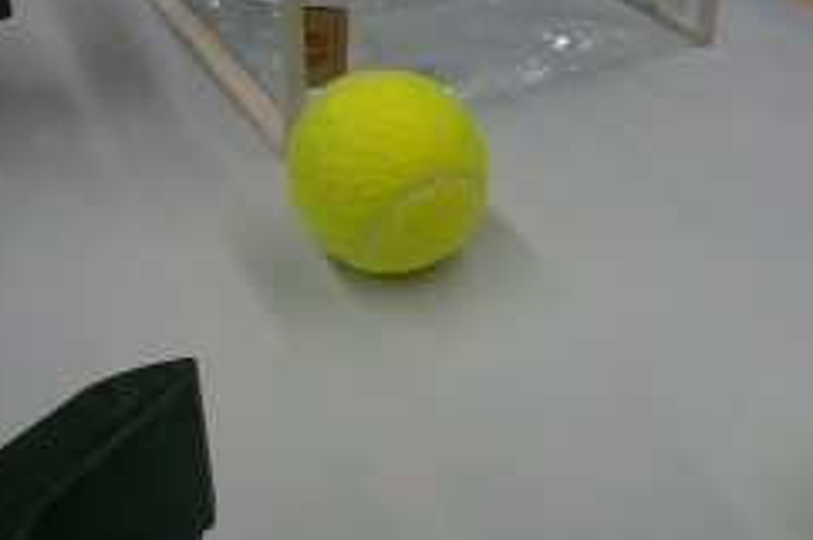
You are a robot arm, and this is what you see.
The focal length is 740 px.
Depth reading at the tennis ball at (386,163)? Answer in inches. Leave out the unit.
8.5

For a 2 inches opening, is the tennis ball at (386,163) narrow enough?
No.

